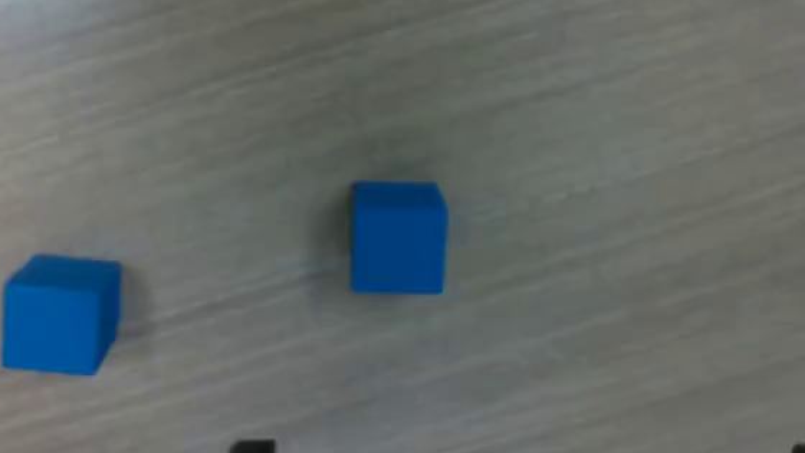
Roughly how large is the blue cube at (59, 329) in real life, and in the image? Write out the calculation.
Real size ~ 3.3 cm
Edge pixels: (55, 372), (66, 257)
Size in pixels = sqrt((66 - 55)**2 + (372 - 257)**2) = 116 px
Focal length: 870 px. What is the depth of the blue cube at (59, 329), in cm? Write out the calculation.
Depth = focal length * real size / size in pixels = 870 * 3.3 / 116 = 24.8 cm
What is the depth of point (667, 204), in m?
0.263
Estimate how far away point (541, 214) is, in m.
0.264
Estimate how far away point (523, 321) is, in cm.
27.2
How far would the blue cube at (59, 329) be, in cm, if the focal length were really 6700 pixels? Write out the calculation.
Depth = focal length * real size / size in pixels = 6700 * 3.3 / 116 = 190.6 cm
